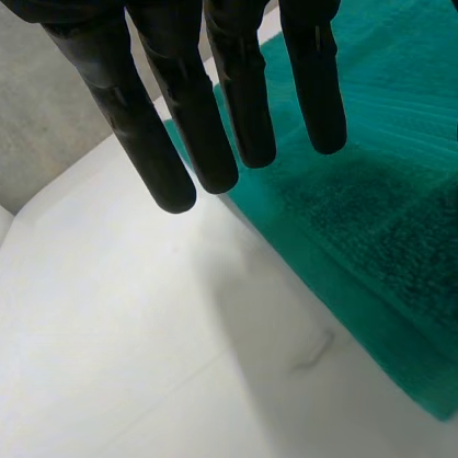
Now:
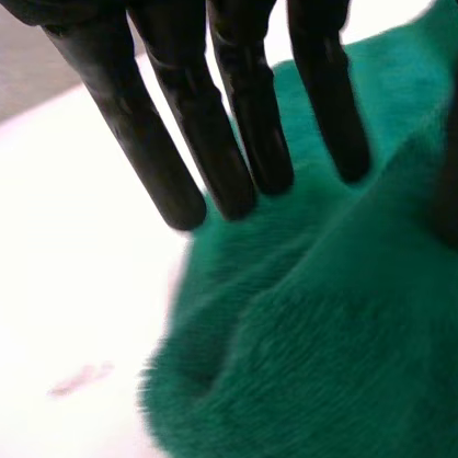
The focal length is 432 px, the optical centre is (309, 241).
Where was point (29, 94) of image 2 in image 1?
[96, 130]
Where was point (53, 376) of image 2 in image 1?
[283, 353]
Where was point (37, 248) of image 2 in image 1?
[181, 244]
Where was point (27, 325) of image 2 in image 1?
[215, 314]
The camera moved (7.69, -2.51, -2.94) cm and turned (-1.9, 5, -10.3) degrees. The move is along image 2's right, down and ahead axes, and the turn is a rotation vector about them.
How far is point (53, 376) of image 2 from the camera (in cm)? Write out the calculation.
Match in image 1: (283, 353)
Lens distortion: small
Without the rotation = (283, 353) rotated by (1.9, -5, 10.3) degrees = (227, 329)
Shift in x = 227 - 53 = 174 px
Pixels from centre = 227 - 309 = -82 px
Depth = (focal length * move right - pixels from centre * move ahead) / shift = (432 * 7.69 - (-82) * (-2.94)) / 174 = (3322.08 - 241.08) / 174 = 3081 / 174 = 17.7 cm
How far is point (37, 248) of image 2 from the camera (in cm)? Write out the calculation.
Match in image 1: (181, 244)
Lens distortion: small
Without the rotation = (181, 244) rotated by (1.9, -5, 10.3) degrees = (142, 202)
Shift in x = 142 - 37 = 105 px
Pixels from centre = 142 - 309 = -167 px
Depth = (focal length * move right - pixels from centre * move ahead) / shift = (432 * 7.69 - (-167) * (-2.94)) / 105 = (3322.08 - 490.98) / 105 = 2831.1 / 105 = 27.0 cm
